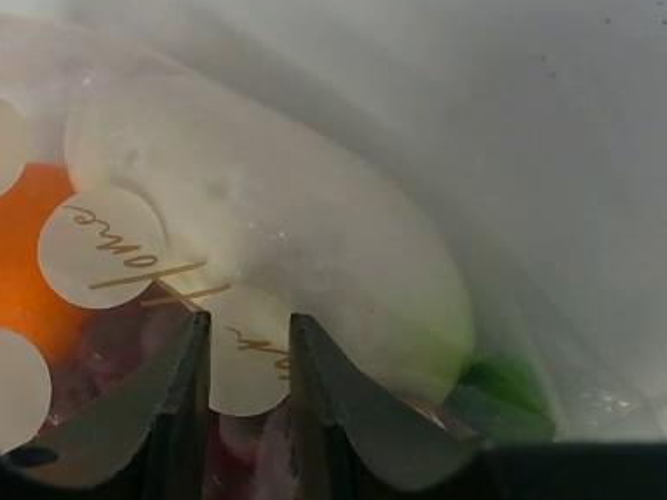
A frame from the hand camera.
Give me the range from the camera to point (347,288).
approx. 14.8 cm
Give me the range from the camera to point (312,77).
approx. 19.4 cm
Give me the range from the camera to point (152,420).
approx. 8.6 cm
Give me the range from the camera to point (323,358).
approx. 11.5 cm
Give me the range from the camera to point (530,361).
approx. 18.8 cm
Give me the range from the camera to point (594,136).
approx. 16.4 cm
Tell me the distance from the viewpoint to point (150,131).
approx. 15.7 cm
